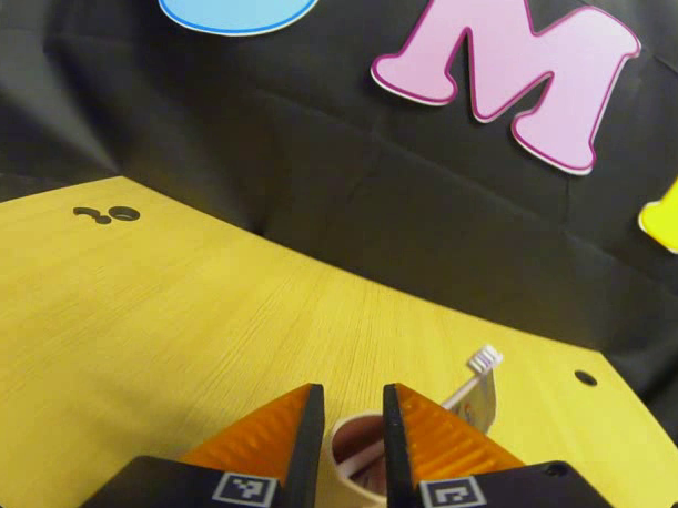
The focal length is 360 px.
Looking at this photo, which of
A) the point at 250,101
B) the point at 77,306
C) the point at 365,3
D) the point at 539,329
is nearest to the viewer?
the point at 77,306

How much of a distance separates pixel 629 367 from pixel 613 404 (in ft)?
0.865

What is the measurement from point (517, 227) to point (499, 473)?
468 mm

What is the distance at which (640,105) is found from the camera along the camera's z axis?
0.336 m

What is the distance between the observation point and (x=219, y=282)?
411 millimetres

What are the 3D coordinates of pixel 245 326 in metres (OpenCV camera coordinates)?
(-0.098, 0.087, 0.356)

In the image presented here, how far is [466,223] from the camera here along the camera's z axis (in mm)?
481

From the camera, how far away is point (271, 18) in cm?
37.3

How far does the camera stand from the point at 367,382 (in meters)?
0.342

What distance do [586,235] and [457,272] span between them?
0.724 ft

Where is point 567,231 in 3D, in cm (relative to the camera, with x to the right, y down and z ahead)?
(34.5, -3.4, 45.8)

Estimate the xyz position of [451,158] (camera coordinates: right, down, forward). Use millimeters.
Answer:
(150, -145, 443)

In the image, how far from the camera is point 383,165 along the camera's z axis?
1.531ft

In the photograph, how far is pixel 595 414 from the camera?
1.203 ft

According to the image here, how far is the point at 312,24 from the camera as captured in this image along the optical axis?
37.7 centimetres

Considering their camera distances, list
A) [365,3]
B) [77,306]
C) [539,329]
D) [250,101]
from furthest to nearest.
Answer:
[539,329], [250,101], [365,3], [77,306]

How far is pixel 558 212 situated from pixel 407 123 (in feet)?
0.871

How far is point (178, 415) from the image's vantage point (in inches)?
8.78

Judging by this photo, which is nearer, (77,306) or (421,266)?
(77,306)

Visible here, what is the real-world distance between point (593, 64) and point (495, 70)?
157mm

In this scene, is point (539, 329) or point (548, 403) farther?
point (539, 329)

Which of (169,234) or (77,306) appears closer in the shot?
(77,306)

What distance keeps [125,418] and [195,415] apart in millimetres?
56
